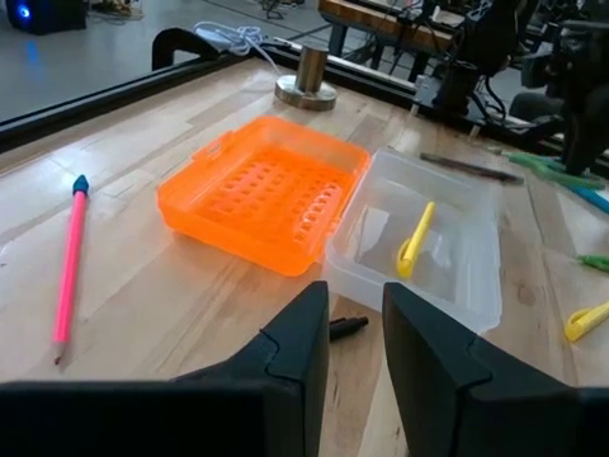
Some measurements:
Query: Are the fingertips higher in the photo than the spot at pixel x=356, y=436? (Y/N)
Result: Y
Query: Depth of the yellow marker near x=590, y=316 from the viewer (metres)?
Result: ~0.352 m
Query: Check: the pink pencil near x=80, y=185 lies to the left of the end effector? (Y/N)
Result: Y
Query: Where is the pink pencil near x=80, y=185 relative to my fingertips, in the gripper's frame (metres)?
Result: Left 0.208 m / down 0.022 m / forward 0.226 m
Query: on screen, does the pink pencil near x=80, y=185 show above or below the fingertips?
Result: Above
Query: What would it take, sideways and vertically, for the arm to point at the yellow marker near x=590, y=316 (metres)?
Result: Right 0.219 m / down 0.133 m
